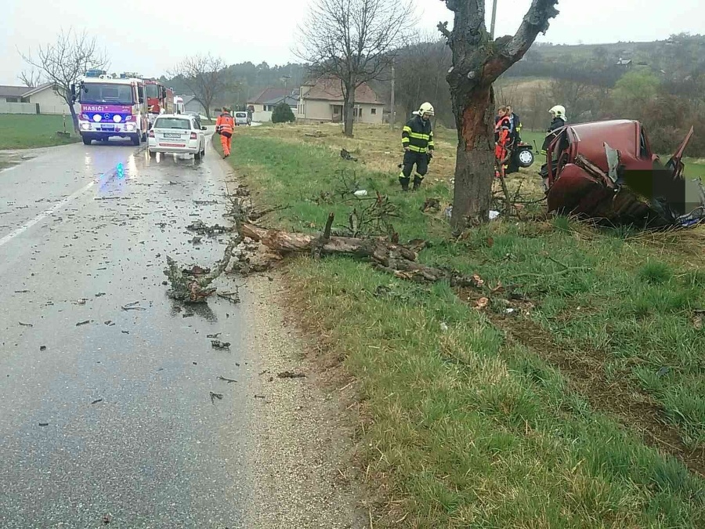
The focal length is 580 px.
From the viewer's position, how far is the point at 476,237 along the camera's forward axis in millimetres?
7512

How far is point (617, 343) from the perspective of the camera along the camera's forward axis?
454 cm

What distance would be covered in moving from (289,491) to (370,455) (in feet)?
1.60

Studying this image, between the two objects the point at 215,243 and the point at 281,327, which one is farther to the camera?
the point at 215,243

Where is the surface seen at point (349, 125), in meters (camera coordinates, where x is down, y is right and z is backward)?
(-9.62, -0.19, -40.16)

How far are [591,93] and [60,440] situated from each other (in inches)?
1997

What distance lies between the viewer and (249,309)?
19.2ft

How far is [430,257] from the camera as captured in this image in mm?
7031

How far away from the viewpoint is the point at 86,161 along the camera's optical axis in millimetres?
19375

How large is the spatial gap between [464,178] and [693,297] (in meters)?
3.79

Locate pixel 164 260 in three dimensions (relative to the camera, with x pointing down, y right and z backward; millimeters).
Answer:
(-49, -2367, -7305)

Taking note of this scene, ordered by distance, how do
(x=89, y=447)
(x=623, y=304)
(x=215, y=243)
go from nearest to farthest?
(x=89, y=447) < (x=623, y=304) < (x=215, y=243)

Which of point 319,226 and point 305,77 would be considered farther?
point 305,77

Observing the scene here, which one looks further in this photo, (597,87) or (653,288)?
(597,87)

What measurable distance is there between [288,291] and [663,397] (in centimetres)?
380

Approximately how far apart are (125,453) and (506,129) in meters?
12.2

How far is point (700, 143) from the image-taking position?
32.7m

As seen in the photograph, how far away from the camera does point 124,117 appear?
25922 mm

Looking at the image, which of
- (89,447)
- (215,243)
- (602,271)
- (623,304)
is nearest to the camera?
(89,447)

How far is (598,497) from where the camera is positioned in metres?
2.60

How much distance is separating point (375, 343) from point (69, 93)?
117ft

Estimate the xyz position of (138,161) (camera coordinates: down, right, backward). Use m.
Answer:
(-3.61, -7.49, -20.23)

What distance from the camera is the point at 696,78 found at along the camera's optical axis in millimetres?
41406
